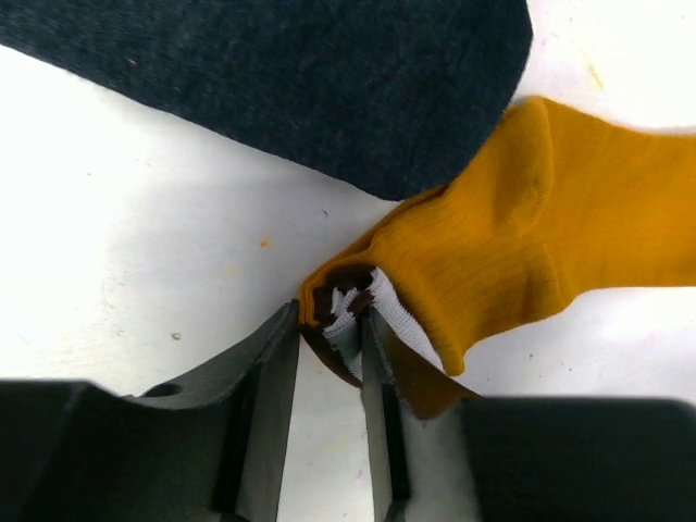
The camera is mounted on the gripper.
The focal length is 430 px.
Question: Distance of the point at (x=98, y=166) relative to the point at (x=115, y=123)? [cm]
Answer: Around 1.3 cm.

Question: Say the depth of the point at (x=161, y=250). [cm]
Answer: Depth: 12.9 cm.

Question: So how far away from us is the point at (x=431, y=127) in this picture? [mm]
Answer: Its depth is about 132 mm.

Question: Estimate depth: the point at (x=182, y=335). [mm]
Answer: Its depth is about 144 mm.

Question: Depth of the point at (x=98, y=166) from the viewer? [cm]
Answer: I'd estimate 11.4 cm.

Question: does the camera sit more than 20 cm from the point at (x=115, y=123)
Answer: nope

